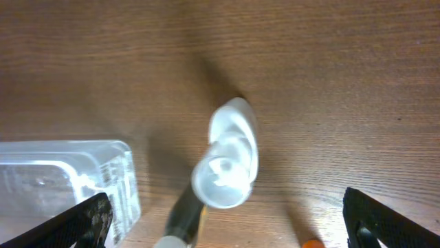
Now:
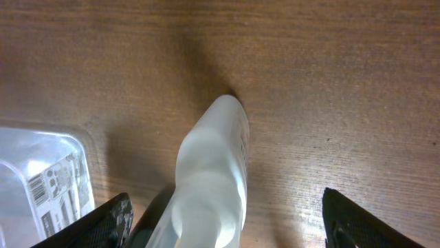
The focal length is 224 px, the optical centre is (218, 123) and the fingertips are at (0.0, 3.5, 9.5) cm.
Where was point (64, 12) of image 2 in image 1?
[118, 52]
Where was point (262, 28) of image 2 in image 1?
[258, 48]
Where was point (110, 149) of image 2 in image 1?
[150, 150]
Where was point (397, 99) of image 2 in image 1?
[363, 88]
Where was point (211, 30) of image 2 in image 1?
[222, 53]
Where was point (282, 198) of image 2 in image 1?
[289, 176]
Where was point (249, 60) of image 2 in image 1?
[251, 71]
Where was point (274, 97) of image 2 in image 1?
[273, 96]
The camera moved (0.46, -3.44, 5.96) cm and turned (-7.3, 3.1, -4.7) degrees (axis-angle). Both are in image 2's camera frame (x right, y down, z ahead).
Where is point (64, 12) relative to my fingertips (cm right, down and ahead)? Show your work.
Same point in image 1: (118, 52)
Lens distortion: small
Without the rotation = (118, 52) rotated by (7.3, -3.1, 4.7) degrees = (105, 7)
Shift in x = 105 - 64 = 41 px
Pixels from centre = 105 - 218 = -113 px
Depth = (focal length * move right - pixels from centre * move ahead) / shift = (224 * 0.46 - (-113) * 5.96) / 41 = (103.04 - (-673.48)) / 41 = 776.52 / 41 = 18.9 cm
Right of the camera = (x - centre x) * depth / focal length = (64 - 218) * 18.9 / 224 = -13.0 cm
Down from the camera = (y - centre y) * depth / focal length = (12 - 123) * 18.9 / 224 = -9.4 cm
From the fingertips = (right, down, depth) - fingertips = (-13.0, -9.4, 18.9) - (0.0, 3.5, 9.5) = (-13.0, -12.9, 9.4) cm
Between the fingers? no
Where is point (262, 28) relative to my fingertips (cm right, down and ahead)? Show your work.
Same point in image 1: (258, 48)
Lens distortion: small
Without the rotation = (258, 48) rotated by (7.3, -3.1, 4.7) degrees = (255, 19)
Shift in y = 19 - 28 = -9 px, too small to triangulate
Depth ≈ 16.4 cm
Right of the camera = (x - centre x) * depth / focal length = (262 - 218) * 16.4 / 224 = 3.2 cm
Down from the camera = (y - centre y) * depth / focal length = (28 - 123) * 16.4 / 224 = -7.0 cm
From the fingertips = (right, down, depth) - fingertips = (3.2, -7.0, 16.4) - (0.0, 3.5, 9.5) = (3.2, -10.5, 6.9) cm
Between the fingers? no
